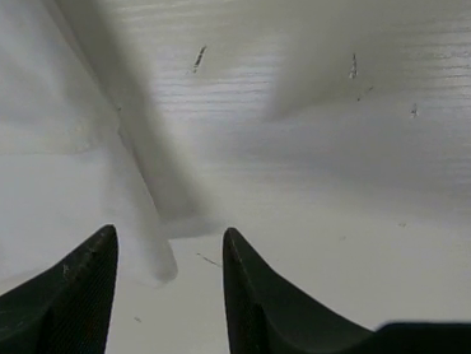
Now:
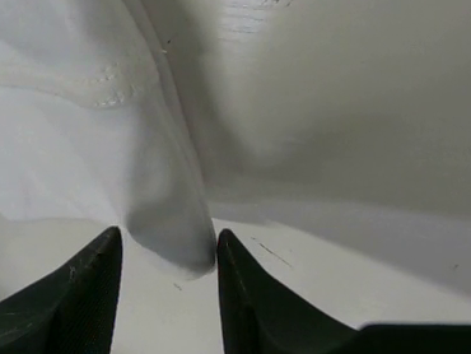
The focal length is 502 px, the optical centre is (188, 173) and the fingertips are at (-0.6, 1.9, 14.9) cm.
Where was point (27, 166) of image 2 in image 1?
out of view
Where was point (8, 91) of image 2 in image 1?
out of view
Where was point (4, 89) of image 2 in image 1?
out of view
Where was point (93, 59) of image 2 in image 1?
[71, 115]
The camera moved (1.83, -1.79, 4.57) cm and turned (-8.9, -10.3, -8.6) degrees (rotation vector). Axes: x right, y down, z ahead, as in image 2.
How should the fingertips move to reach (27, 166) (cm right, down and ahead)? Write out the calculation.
Match in image 1: out of view, so can't triangulate
Depth by eye ≈ 20.1 cm
Right of the camera = (x − centre x) × depth ÷ focal length = (27 − 188) × 20.1 ÷ 502 = -6.4 cm
Down from the camera = (y − centre y) × depth ÷ focal length = (166 − 173) × 20.1 ÷ 502 = -0.3 cm
From the fingertips = (right, down, depth) − fingertips = (-6.4, -0.3, 20.1) − (-0.6, 1.9, 14.9) = (-5.8, -2.2, 5.2) cm
Would the fingertips close on that exact spot? no
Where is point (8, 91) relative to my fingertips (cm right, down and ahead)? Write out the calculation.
Match in image 1: out of view, so can't triangulate
Depth by eye ≈ 16.9 cm
Right of the camera = (x − centre x) × depth ÷ focal length = (8 − 188) × 16.9 ÷ 502 = -6.1 cm
Down from the camera = (y − centre y) × depth ÷ focal length = (91 − 173) × 16.9 ÷ 502 = -2.8 cm
From the fingertips = (right, down, depth) − fingertips = (-6.1, -2.8, 16.9) − (-0.6, 1.9, 14.9) = (-5.5, -4.7, 2.0) cm
Would the fingertips close on that exact spot? no
